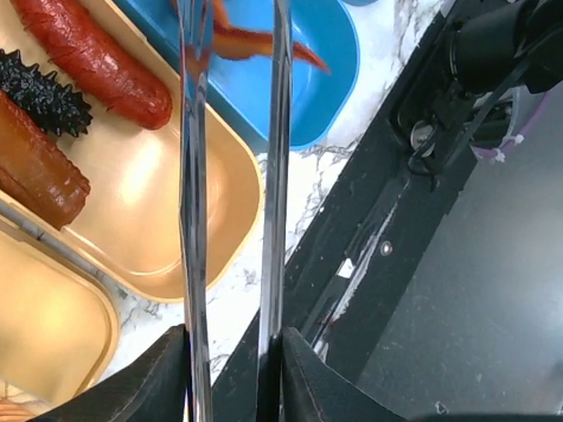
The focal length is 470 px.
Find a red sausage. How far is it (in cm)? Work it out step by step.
Location: (107, 72)
Edge pixels: (68, 74), (109, 34)
Apparent span = sqrt((109 - 68)^2 + (74 - 34)^2) = 57 px
Physical span: about 2.8 cm
Depth = focal length * physical span / apparent span = 470 * 2.8 / 57 = 23.1 cm
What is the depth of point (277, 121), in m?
0.153
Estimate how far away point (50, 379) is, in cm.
25.6
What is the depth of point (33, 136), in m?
0.213
